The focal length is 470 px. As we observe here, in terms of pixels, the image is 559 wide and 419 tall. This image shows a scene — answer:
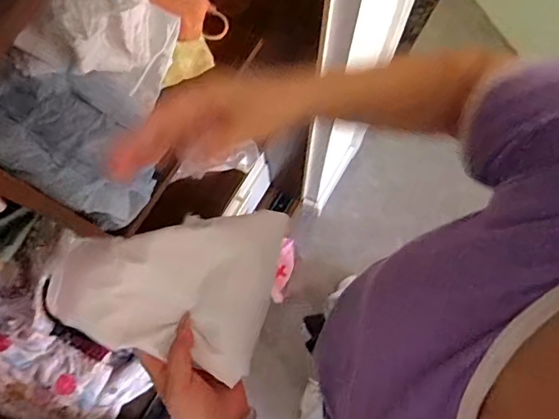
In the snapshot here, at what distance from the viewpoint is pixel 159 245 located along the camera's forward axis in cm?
38.5

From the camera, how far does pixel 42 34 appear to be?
629 millimetres

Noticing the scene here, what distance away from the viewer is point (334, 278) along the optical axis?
152.8 cm

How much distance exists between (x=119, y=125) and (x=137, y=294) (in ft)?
1.104

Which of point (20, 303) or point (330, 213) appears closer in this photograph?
point (20, 303)

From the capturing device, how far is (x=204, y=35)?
29.35 inches

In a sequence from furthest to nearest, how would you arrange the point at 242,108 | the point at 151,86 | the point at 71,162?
the point at 151,86 → the point at 71,162 → the point at 242,108

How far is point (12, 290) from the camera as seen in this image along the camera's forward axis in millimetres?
1184

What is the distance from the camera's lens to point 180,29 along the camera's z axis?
702 mm

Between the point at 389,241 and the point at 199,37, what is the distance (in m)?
1.013

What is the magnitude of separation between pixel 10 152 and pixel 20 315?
0.755m

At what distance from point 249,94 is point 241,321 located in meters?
0.190

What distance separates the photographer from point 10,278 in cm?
119.3

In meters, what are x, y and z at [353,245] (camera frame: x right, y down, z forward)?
(0.242, 0.116, 1.536)

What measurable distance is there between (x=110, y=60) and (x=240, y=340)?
1.491 ft

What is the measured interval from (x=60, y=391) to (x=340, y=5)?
1152mm

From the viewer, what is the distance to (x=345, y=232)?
5.014 feet

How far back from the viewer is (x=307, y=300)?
5.000 feet

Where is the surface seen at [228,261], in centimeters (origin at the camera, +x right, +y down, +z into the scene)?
(-4.4, 4.5, 40.6)

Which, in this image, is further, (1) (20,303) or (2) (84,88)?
(1) (20,303)

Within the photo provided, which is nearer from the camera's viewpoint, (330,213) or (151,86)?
(151,86)

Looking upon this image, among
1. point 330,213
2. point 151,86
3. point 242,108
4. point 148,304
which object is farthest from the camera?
point 330,213

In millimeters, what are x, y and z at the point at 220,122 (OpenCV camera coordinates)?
(-41, -60, 324)
